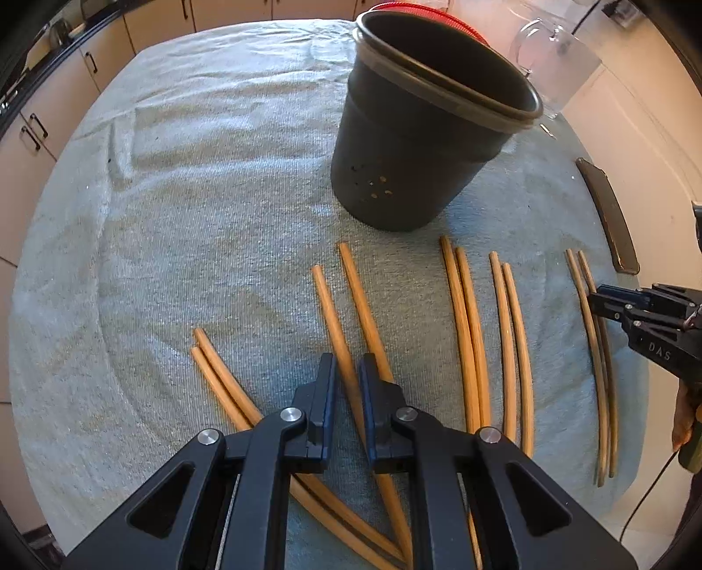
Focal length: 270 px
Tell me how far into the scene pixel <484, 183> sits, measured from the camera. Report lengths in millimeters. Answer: 178 mm
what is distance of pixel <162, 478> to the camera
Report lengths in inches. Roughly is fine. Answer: 2 in
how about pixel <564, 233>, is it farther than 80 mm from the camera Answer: yes
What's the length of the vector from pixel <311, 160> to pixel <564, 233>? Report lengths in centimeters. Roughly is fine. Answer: 22 cm
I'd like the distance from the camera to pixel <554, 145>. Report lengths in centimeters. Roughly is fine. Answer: 23 cm
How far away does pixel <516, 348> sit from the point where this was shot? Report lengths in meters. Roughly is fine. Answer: 0.15 m
